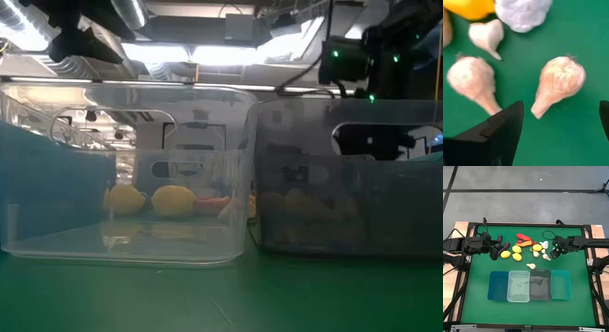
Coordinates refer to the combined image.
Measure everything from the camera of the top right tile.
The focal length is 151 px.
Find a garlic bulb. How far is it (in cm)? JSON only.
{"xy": [559, 80], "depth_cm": 13.3}
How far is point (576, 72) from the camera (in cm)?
13.4
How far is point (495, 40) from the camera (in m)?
0.150
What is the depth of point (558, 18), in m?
0.168
